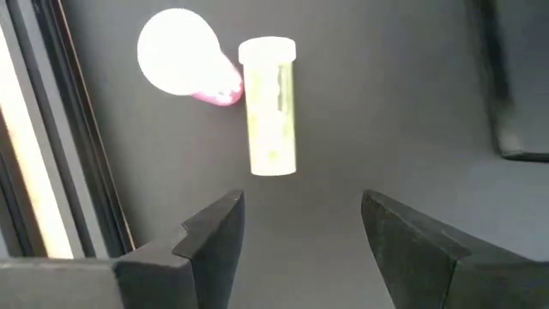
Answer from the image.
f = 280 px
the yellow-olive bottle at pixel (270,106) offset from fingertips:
Left by 1 centimeter / up by 3 centimeters / forward by 4 centimeters.
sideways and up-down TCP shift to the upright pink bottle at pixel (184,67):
Left by 4 centimeters / up by 5 centimeters.
